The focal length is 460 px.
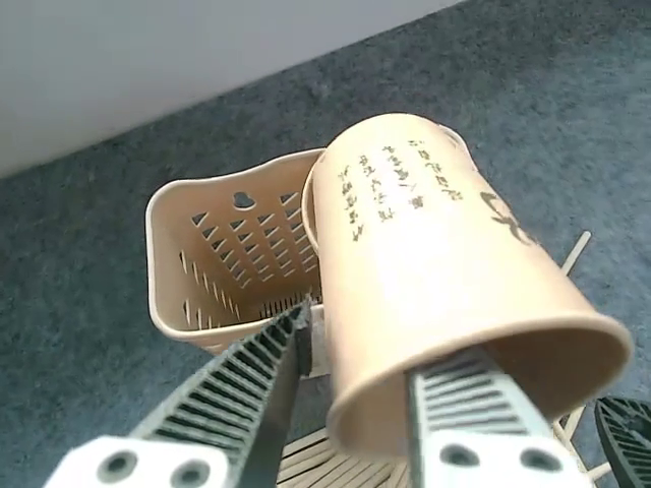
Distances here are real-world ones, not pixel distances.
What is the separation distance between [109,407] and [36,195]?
0.21 metres

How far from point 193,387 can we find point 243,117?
367 mm

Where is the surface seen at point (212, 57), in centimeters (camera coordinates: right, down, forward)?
(-10.0, -16.4, 40.8)

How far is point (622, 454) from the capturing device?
0.20 meters

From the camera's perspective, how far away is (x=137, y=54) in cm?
37.9

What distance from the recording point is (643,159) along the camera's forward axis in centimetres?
37.1

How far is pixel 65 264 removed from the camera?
0.38 metres

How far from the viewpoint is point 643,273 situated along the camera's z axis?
1.093 ft

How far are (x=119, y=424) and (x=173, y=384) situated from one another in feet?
0.14

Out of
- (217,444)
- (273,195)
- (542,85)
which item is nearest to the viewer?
(217,444)

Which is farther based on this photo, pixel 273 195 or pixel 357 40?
pixel 357 40

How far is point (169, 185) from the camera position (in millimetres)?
213

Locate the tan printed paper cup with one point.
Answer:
(448,264)

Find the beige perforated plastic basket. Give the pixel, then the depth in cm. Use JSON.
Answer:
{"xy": [225, 264], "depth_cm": 28.6}

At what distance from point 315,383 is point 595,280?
21.5 cm

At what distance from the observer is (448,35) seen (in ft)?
1.46

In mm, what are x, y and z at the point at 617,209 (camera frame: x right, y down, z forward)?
(226, -25, 355)

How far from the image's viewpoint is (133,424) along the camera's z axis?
1.061 feet

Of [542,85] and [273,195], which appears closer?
[273,195]
